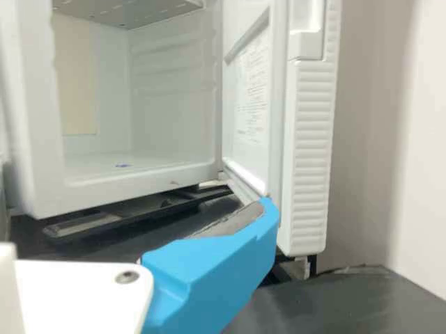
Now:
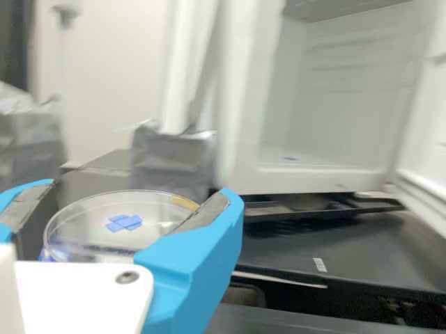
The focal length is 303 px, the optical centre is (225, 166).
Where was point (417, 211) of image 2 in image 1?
[236, 193]
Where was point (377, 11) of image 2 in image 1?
[180, 18]
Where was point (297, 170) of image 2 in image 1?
[121, 176]
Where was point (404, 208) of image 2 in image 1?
[232, 191]
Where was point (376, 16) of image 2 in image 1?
[180, 22]
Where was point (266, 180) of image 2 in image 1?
[84, 193]
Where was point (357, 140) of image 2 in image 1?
[188, 137]
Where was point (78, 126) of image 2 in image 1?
out of view
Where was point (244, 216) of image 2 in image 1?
[54, 237]
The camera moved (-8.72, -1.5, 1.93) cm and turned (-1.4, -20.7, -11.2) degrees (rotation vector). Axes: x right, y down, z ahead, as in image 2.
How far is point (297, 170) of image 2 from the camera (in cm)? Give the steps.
In image 1: (121, 176)
Lens distortion: small
Without the rotation = (121, 176) rotated by (1.4, 20.7, 11.2) degrees = (234, 159)
Parallax in x = 234 - 297 = -63 px
Pixels from centre = 234 - 225 = 9 px
Depth = (focal length · move right - pixels from centre · move ahead) / parallax = (303 · (-8.72) - 9 · 1.93) / (-63) = (-2642.16 - 17.37) / (-63) = -2659.53 / (-63) = 42.2 cm
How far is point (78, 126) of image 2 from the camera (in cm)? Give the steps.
In image 1: out of view, so can't triangulate
Estimated depth ≈ 120.6 cm
